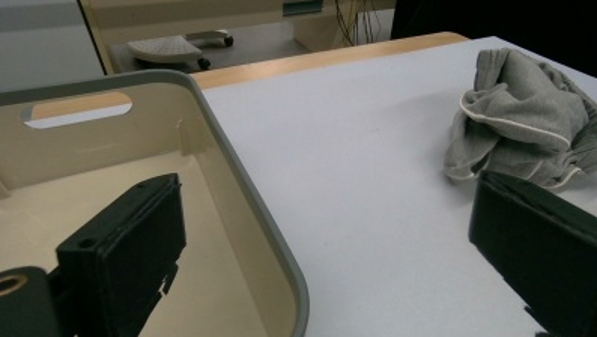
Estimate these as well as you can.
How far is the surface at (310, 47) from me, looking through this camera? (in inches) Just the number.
81.0

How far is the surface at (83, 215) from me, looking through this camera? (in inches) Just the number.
10.6

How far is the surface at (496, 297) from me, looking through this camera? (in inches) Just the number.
9.4

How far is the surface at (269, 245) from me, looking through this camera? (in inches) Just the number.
6.6

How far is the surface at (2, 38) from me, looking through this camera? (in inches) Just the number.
42.2

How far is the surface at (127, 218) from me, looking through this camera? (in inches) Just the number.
2.7

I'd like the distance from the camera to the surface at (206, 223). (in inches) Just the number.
10.7

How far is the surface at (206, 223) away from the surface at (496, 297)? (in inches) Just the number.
9.0

